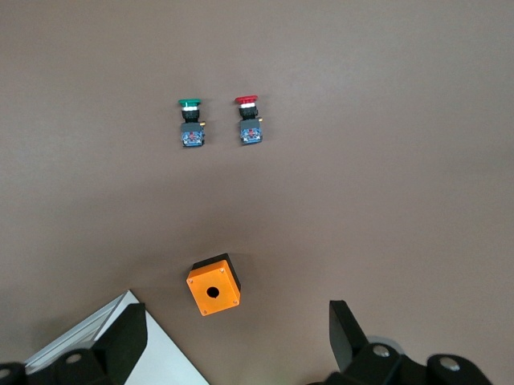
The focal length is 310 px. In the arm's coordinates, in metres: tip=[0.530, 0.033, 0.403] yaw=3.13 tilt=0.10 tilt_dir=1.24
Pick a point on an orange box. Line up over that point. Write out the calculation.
Orange box: at (214, 286)
Where the gripper would land: (257, 178)
Error right in the picture ≈ -0.077 m
Error up in the picture ≈ -0.181 m
Picture right, in the arm's axes = (cos(yaw), sin(yaw)) = (cos(3.13), sin(3.13)) = (-1.000, 0.012)
Picture up, in the arm's axes = (-sin(yaw), cos(yaw)) = (-0.012, -1.000)
Move = error right · picture right + error up · picture up = -0.077 · (-1.000, 0.012) + (-0.181) · (-0.012, -1.000) = (0.079, 0.180) m
Goal = tip + move = (0.530, 0.033) + (0.079, 0.180) = (0.609, 0.213) m
Distance to move = √(0.079² + 0.180²) = 0.197 m
Lined up already (within 0.02 m)? 0.197 ≥ 0.02, so no
